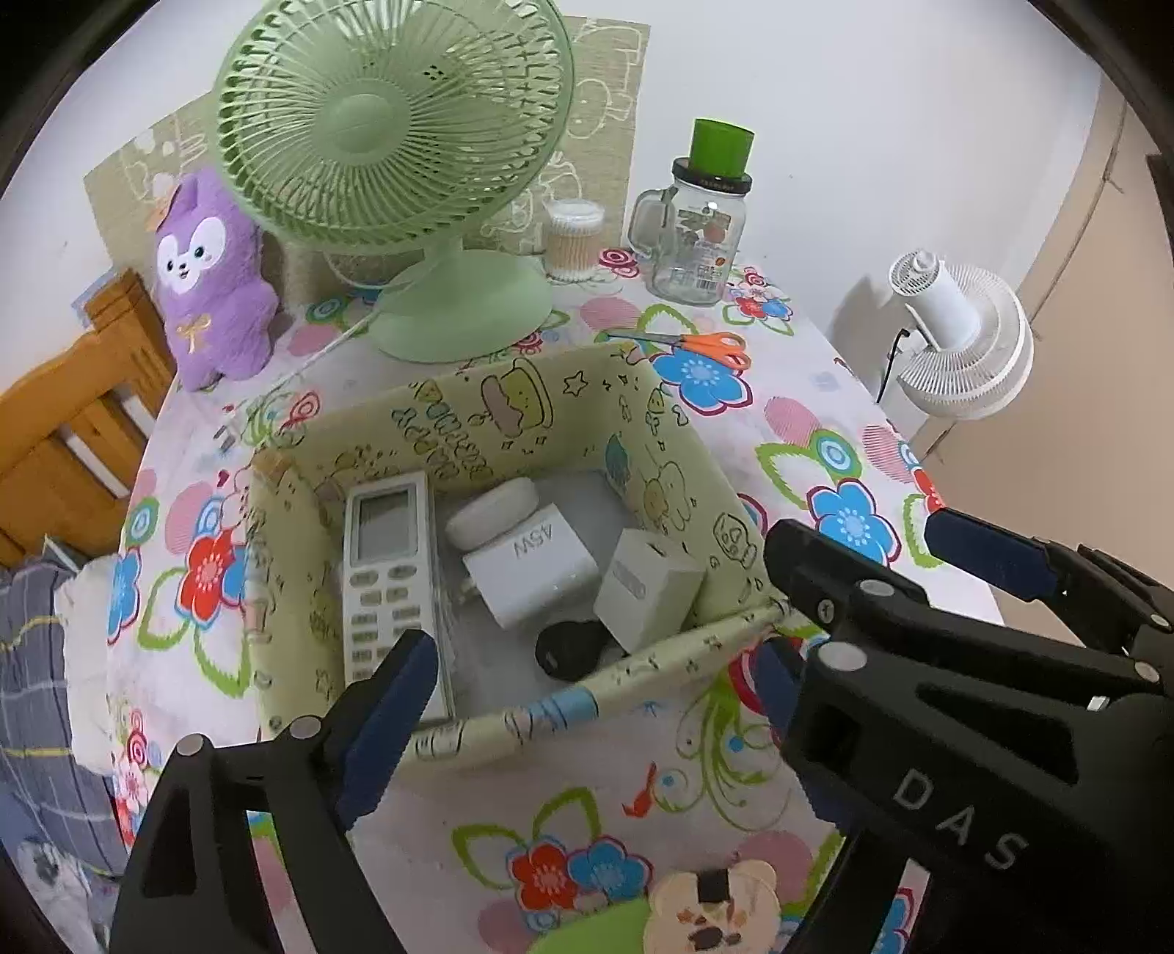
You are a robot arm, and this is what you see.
### If the white remote @ <386, 580> is nudged a bit to the right in the camera view, does the horizontal gap between it and the white cube charger @ <650, 591> shrink?
yes

### Turned upside down by a half turn, would the image show the green desk fan @ <397, 162> in its left half?
no

### If the image were flipped left-to-right, on which side of the white remote @ <386, 580> would the white cube charger @ <650, 591> be, left or right?
left

